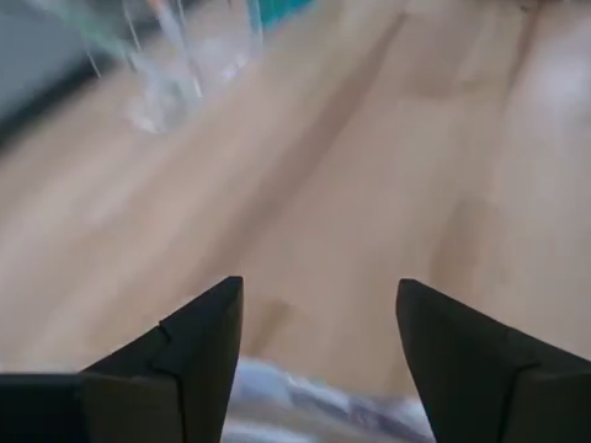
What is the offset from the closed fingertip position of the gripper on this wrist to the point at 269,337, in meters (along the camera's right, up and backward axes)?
(-0.023, -0.050, -0.131)

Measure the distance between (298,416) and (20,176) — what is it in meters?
0.307

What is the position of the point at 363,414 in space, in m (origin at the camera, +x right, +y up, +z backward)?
(0.036, -0.103, -0.212)

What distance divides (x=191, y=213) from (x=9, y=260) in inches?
5.38

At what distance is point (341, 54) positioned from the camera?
42.7 centimetres

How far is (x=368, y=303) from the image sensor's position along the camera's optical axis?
251mm

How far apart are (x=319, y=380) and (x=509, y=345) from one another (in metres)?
0.171

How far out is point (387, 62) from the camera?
41.4 centimetres

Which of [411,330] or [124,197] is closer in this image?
[411,330]

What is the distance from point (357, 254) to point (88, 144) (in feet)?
0.865

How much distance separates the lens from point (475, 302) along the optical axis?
0.816ft

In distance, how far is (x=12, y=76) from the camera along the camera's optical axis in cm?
37.4

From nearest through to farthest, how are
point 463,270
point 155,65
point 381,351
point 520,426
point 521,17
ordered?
point 520,426, point 381,351, point 463,270, point 155,65, point 521,17

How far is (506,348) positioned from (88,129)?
1.301 ft

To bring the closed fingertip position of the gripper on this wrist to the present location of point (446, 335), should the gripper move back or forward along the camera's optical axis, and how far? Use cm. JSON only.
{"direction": "back", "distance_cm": 2.9}

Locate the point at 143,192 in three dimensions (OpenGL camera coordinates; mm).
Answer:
(-123, 23, -318)

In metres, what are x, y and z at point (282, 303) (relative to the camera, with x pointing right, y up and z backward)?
(-0.008, -0.052, -0.254)

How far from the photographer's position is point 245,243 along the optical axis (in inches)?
11.17

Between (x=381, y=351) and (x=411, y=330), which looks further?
(x=381, y=351)

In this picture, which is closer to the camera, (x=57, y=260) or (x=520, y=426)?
(x=520, y=426)

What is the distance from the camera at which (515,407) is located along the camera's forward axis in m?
0.061

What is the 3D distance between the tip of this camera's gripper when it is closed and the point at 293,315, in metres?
0.144

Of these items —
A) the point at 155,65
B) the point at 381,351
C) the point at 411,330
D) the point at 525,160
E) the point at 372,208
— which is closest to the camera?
the point at 411,330

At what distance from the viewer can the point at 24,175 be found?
338 millimetres

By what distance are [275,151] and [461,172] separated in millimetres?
150

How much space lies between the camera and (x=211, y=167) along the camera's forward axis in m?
0.331

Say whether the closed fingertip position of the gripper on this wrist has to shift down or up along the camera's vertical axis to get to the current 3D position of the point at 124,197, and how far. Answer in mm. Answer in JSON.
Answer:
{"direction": "up", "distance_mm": 39}
